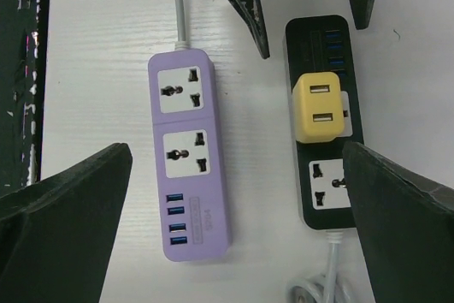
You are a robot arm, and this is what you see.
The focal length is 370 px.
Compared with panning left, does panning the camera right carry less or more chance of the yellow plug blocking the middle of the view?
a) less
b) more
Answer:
b
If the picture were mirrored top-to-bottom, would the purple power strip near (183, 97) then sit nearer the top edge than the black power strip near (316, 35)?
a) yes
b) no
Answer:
a
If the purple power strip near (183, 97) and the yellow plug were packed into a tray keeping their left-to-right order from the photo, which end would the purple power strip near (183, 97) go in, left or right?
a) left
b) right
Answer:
a
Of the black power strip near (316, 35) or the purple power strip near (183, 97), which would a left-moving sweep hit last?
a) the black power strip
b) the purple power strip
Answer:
b
